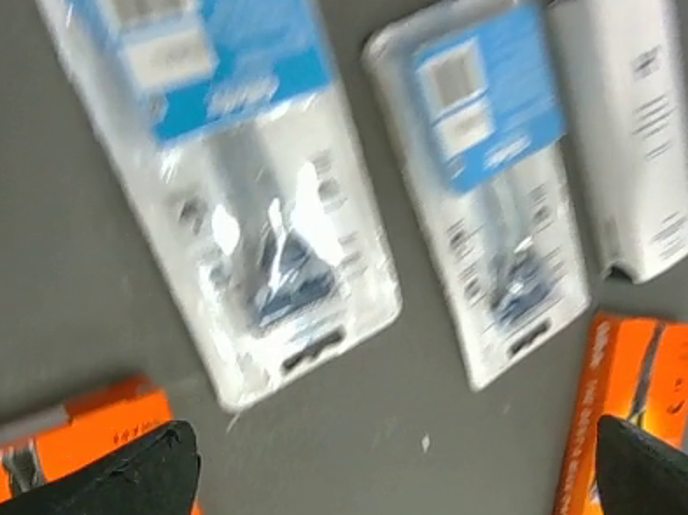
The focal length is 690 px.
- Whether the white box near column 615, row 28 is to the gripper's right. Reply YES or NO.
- YES
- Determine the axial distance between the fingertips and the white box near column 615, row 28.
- About 276 millimetres.
